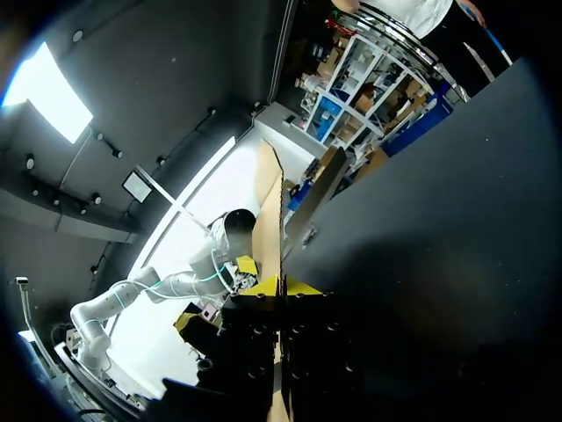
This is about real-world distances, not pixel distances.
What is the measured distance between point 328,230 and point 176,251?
11.013ft

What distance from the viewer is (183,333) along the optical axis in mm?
1877

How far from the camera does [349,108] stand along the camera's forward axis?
2351 mm

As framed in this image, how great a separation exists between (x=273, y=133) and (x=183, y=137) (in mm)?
1911

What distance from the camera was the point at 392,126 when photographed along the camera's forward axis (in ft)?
6.67

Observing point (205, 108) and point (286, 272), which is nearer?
point (286, 272)

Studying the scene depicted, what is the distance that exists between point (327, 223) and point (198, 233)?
310.1cm

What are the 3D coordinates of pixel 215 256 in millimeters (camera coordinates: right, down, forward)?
(-161, 108, 414)

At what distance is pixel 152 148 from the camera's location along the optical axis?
8.447 feet

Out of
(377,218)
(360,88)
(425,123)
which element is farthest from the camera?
(360,88)

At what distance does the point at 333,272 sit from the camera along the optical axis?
32.4 cm

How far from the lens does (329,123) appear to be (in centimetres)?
295.5

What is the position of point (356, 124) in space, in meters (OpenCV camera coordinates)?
(1.213, -1.420, 2.628)

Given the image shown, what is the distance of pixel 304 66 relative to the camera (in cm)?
323.8

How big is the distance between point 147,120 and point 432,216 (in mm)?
3309

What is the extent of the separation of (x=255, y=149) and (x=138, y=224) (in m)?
2.97

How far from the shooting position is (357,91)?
2127 mm

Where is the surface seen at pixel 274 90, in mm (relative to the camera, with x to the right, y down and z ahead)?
(-185, -2603, 3413)

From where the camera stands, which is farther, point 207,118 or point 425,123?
point 207,118

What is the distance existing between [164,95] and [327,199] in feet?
9.49

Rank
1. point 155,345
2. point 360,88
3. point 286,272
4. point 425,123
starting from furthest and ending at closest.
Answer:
point 155,345
point 360,88
point 425,123
point 286,272

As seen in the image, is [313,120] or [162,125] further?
[313,120]

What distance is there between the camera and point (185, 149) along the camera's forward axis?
10.855 ft
